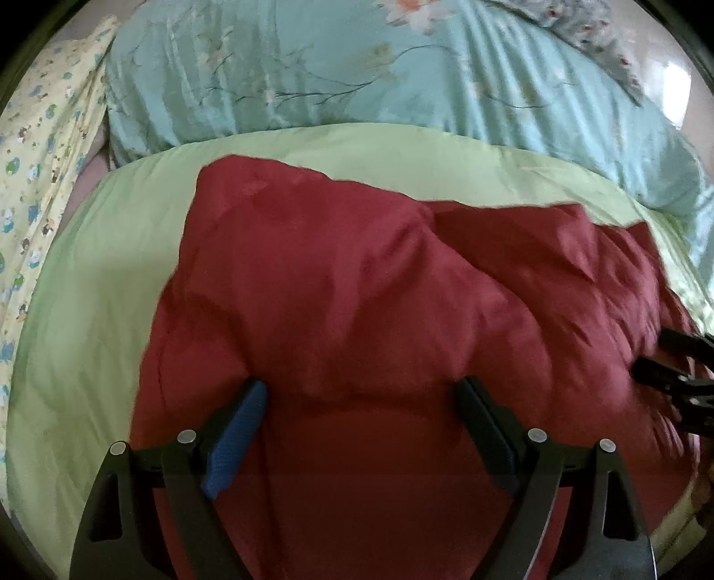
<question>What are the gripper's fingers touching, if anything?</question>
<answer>The dark red fabric</answer>
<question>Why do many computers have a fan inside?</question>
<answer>The fan moves air to carry heat away from parts like the processor.</answer>
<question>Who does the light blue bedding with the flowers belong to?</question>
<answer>I can't tell who owns it from a photo.</answer>
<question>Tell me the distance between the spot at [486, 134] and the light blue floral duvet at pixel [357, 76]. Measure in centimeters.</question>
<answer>24.2 cm</answer>
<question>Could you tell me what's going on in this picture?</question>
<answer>Black gripper fingers reach toward a large piece of dark red fabric lying on a pale green sheet, with light blue floral bedding behind it and another black gripper at the right edge.</answer>
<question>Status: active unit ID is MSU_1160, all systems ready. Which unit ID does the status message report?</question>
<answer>MSU_1160</answer>
